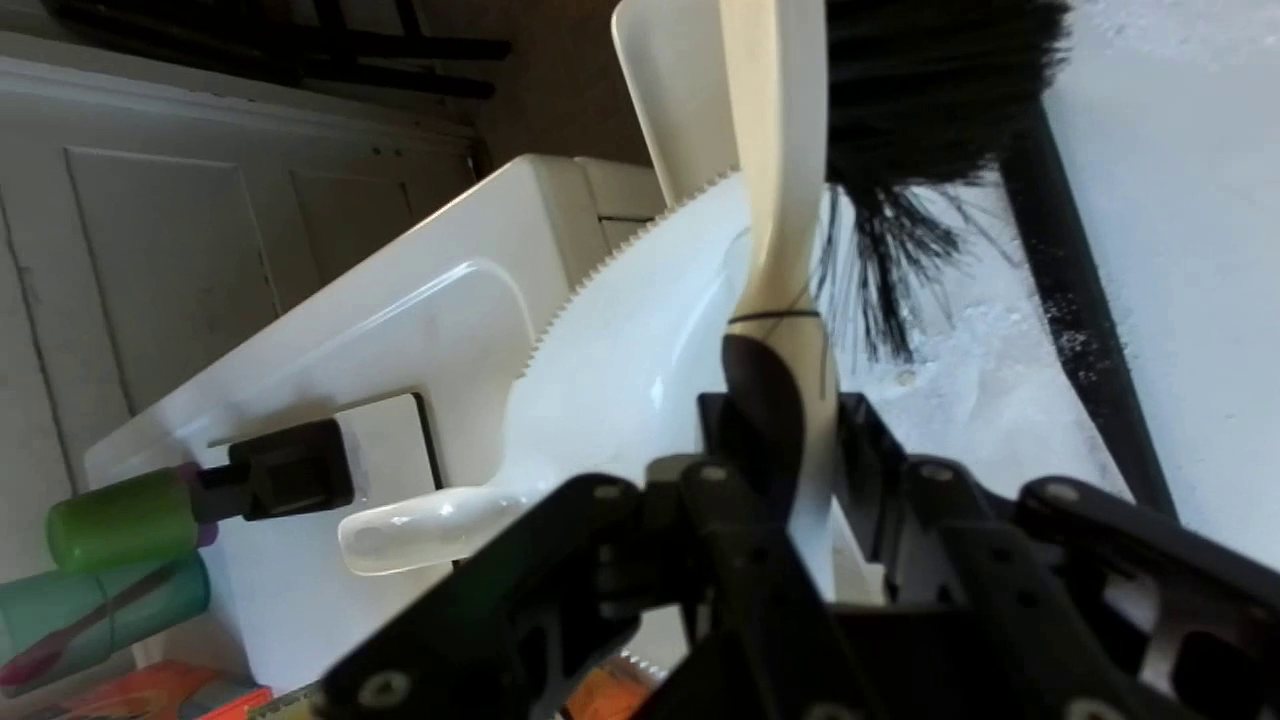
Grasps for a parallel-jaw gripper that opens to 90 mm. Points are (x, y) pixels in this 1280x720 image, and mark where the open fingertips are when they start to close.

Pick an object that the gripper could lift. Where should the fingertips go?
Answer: [[283, 414], [316, 533]]

